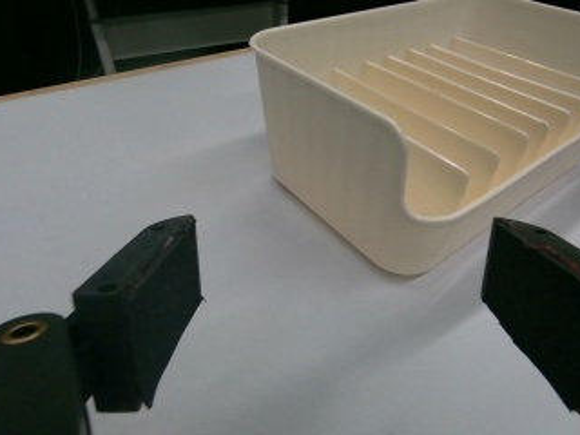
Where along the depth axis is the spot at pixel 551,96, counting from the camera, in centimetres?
25.0 cm
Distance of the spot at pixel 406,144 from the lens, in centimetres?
15.3 cm
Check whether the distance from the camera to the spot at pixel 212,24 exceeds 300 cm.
nope
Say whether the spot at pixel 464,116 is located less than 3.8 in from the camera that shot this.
nope
